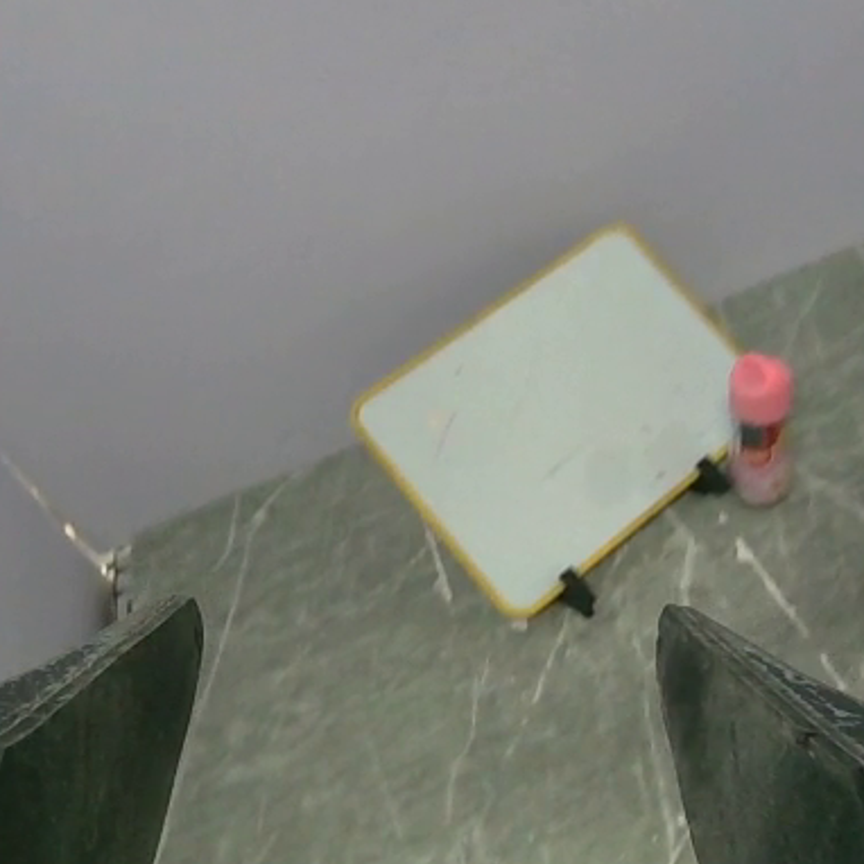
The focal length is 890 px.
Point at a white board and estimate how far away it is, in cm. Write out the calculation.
Pixel: (539, 433)
Opposite edges: (482, 316), (647, 516)
Apparent size = sqrt((647 - 482)**2 + (516 - 316)**2) = 259 px
True size ~ 20.7 cm
Distance from the camera = focal length * true size / apparent size = 890 * 20.7 / 259 = 71.1 cm
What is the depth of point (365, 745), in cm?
65.1
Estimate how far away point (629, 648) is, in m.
0.65
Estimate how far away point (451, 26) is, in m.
0.64
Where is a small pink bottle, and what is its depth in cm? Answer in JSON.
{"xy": [761, 381], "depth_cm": 60.5}
